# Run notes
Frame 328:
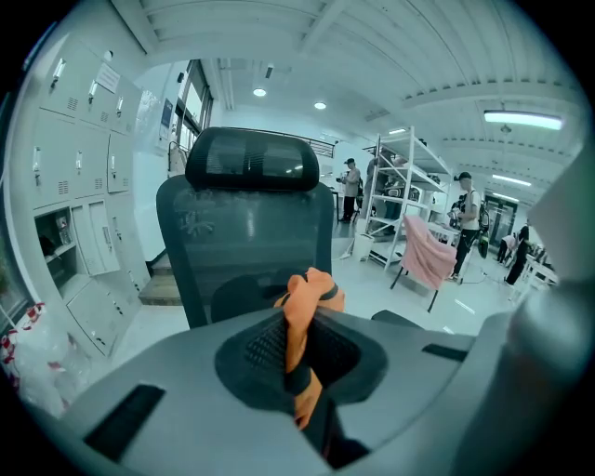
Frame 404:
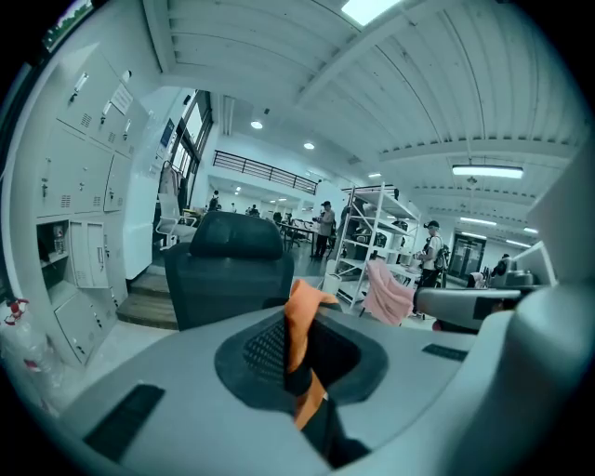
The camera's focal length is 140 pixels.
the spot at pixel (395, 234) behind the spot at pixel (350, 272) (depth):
51 cm
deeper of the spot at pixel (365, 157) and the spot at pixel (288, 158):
the spot at pixel (288, 158)
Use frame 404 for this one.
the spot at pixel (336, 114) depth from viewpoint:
168 cm
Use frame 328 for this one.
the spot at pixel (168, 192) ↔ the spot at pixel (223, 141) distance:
18 cm
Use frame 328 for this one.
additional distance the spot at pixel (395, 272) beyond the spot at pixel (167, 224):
151 cm
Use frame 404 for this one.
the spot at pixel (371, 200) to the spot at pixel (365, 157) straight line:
86 cm
